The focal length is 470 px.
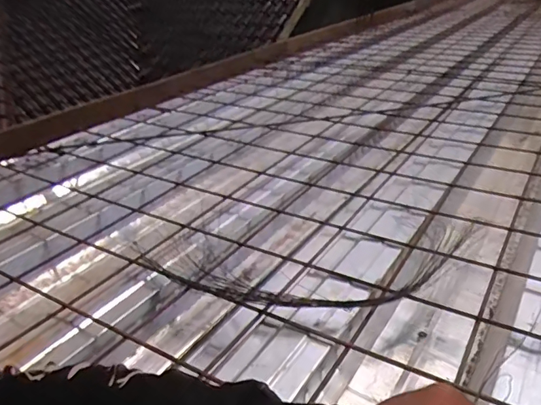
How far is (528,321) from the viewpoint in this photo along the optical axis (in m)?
0.725

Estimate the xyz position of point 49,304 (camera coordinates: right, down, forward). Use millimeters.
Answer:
(-435, 201, 928)

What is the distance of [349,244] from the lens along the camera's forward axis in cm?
92.0

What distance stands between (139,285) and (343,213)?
50.1 cm

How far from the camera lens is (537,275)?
32.28 inches

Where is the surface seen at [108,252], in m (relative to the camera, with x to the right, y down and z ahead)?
(-0.369, 0.114, 1.077)

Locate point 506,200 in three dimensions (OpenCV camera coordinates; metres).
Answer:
(0.567, -0.004, 1.144)

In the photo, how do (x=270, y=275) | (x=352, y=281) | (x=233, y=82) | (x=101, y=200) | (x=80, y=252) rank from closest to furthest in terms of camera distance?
(x=352, y=281) → (x=270, y=275) → (x=80, y=252) → (x=101, y=200) → (x=233, y=82)

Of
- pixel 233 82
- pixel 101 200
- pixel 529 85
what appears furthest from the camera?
pixel 233 82

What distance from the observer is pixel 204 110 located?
69.31 inches

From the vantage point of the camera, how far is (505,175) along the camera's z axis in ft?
4.063

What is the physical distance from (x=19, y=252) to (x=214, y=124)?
946 millimetres

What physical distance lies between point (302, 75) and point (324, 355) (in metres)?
1.797

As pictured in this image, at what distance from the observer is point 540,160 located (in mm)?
1277

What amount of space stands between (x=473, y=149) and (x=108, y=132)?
1.111 metres

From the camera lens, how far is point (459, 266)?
91.0 cm

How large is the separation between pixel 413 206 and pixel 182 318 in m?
0.550

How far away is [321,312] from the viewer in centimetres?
74.1

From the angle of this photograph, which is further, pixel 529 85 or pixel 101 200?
pixel 529 85

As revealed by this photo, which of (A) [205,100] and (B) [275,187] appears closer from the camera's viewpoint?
(B) [275,187]

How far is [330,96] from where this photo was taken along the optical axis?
1.934 metres

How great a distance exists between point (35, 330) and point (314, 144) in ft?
2.985

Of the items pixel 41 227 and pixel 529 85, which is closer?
pixel 41 227
